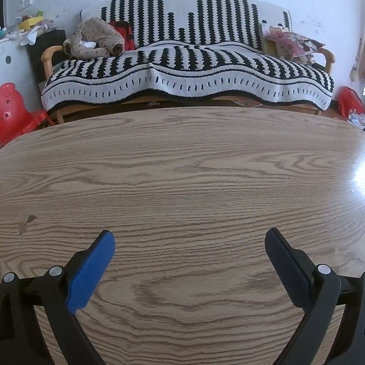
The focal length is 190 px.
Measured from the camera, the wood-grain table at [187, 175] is 27.2 centimetres away.
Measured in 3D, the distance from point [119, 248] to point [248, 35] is 147.8 centimetres.
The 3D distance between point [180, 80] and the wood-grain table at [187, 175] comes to 66.6 centimetres.
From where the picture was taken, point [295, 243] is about 19.2 centimetres away.
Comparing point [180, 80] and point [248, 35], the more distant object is point [248, 35].
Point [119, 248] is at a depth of 19.7 centimetres.
